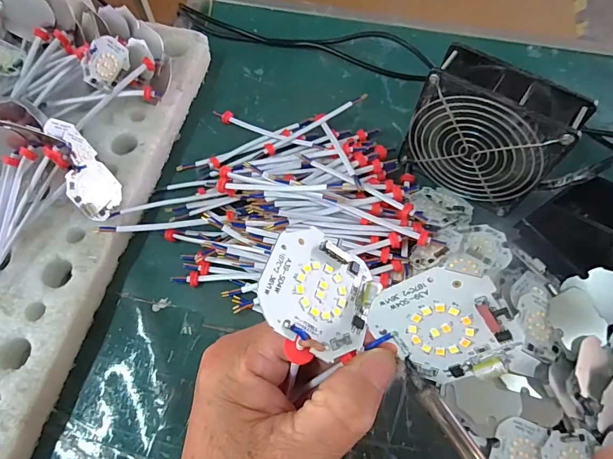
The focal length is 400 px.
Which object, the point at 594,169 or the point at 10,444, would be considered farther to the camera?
the point at 594,169

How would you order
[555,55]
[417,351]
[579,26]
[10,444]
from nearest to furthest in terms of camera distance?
[417,351]
[10,444]
[555,55]
[579,26]

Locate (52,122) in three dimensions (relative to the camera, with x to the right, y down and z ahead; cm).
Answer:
(-22.4, -9.4, 34.6)

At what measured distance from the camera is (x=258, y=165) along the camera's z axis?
400 millimetres

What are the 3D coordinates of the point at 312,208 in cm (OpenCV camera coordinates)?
(0.5, -1.9, 36.3)

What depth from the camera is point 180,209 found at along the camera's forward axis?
37.8 centimetres

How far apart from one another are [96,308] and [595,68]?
594mm

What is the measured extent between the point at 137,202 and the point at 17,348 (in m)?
0.156

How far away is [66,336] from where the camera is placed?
12.09 inches

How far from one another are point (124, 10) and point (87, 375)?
0.370 meters

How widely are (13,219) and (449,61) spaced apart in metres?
0.382

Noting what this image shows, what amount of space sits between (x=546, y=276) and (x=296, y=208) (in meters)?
0.217

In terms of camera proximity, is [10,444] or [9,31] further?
[9,31]

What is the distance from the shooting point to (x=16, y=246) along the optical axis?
0.340m

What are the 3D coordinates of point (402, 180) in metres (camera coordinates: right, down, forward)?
(0.095, -0.049, 0.409)

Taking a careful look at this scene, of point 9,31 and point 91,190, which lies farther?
point 9,31

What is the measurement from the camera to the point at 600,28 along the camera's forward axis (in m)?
1.630

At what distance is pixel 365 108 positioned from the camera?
1.510ft

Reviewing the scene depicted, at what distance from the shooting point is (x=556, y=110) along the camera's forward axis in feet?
1.047

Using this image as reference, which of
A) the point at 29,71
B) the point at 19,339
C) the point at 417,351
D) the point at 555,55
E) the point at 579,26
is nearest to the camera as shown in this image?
the point at 417,351

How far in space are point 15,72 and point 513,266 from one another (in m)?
0.498

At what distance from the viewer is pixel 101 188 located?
13.70 inches

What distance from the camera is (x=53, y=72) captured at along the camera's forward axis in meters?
0.391
